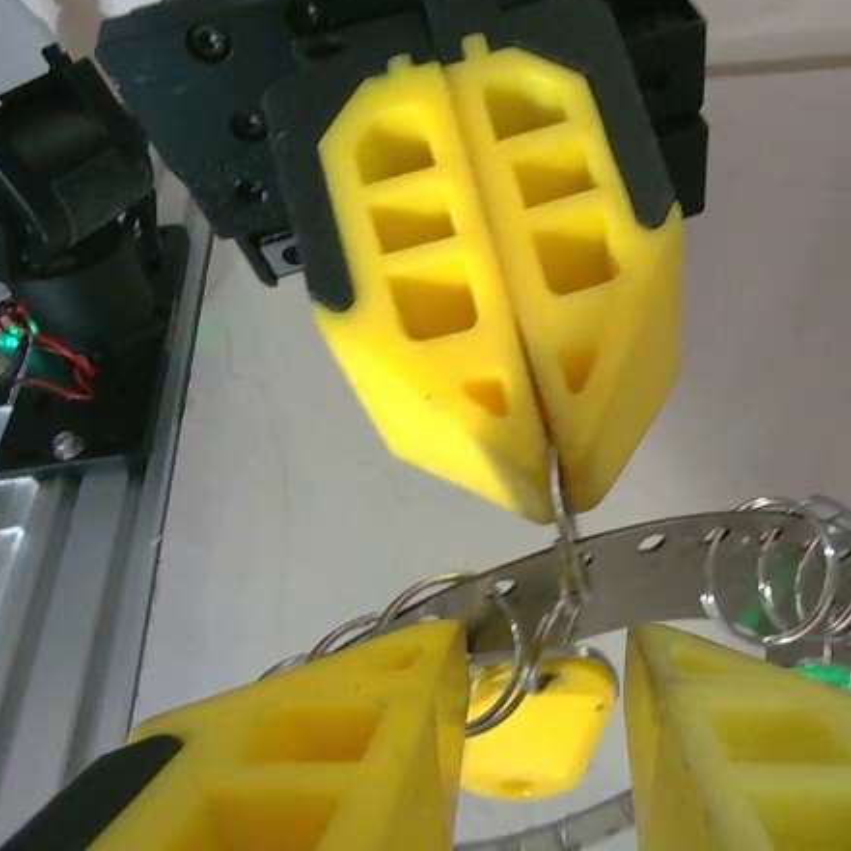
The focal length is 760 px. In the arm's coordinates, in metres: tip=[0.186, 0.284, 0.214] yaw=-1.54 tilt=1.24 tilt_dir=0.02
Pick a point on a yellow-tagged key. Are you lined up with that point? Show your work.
Yellow-tagged key: at (535, 755)
Where the gripper would land if lowered vertically: (547, 682)
Offset right in the picture: about -0.001 m
Offset up in the picture: about -0.004 m
Picture right, in the arm's axes = (cos(yaw), sin(yaw)) = (cos(-1.54), sin(-1.54)) = (0.031, -1.000)
Picture up, in the arm's axes = (-sin(yaw), cos(yaw)) = (1.000, 0.031)
Move = offset right * picture right + offset up * picture up = -0.001 * (0.031, -1.000) + (-0.004) * (1.000, 0.031) = (-0.004, 0.001) m
New position = tip + move = (0.186, 0.284) + (-0.004, 0.001) = (0.182, 0.285) m
Length of the move = sqrt((-0.004)^2 + 0.001^2) = 0.004 m
Lined up (within 0.02 m)? 0.004 < 0.02, so yes
